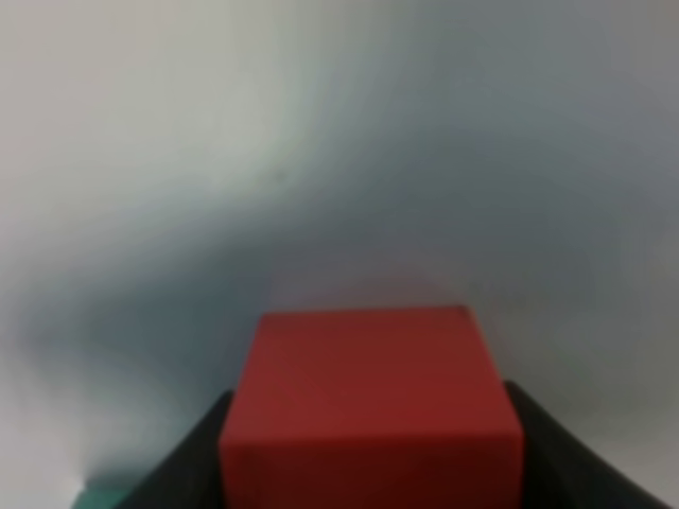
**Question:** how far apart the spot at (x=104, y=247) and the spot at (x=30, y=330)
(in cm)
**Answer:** 2.6cm or so.

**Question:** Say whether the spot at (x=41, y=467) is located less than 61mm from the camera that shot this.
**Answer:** no

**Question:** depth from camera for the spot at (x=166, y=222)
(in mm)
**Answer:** Looks like 129mm.

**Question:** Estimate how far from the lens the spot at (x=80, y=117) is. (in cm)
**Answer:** The spot at (x=80, y=117) sits about 12.3cm away.

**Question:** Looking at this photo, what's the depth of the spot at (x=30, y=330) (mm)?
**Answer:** I'd estimate 138mm.

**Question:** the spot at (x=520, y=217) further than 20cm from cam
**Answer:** no

